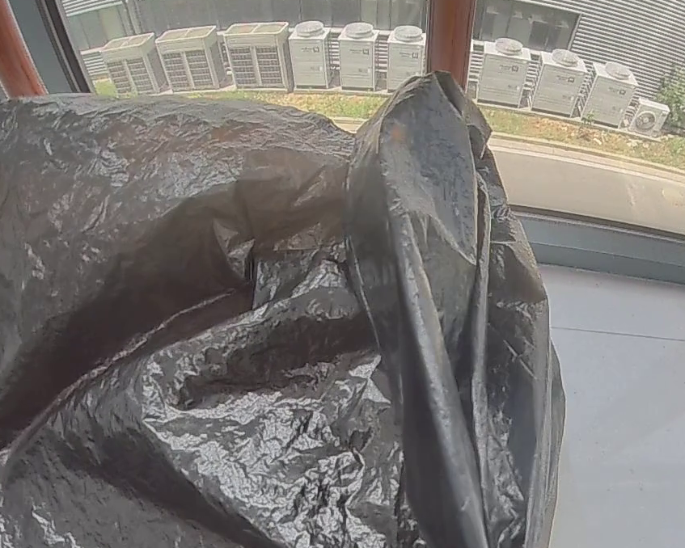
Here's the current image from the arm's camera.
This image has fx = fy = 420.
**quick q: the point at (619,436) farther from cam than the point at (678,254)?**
nope

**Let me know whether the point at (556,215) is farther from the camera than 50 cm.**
yep

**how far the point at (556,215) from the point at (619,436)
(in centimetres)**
41.1 cm

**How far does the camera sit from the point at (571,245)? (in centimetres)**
65.6 cm

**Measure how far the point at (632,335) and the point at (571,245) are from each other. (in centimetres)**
19.4 cm

